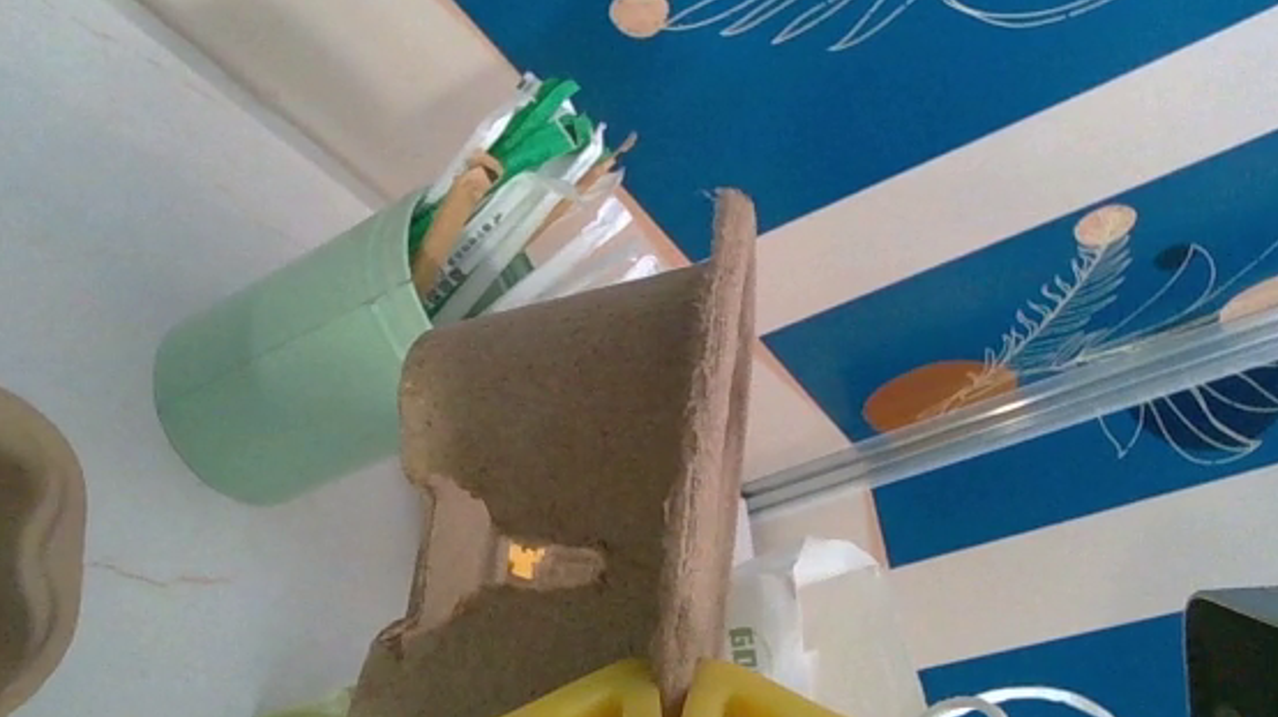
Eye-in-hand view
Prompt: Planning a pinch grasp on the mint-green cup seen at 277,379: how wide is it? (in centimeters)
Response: around 9.6 centimeters

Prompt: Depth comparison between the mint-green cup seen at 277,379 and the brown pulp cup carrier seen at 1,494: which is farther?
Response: the mint-green cup

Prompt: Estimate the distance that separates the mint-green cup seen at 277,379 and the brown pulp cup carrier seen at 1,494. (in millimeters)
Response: around 119 millimeters

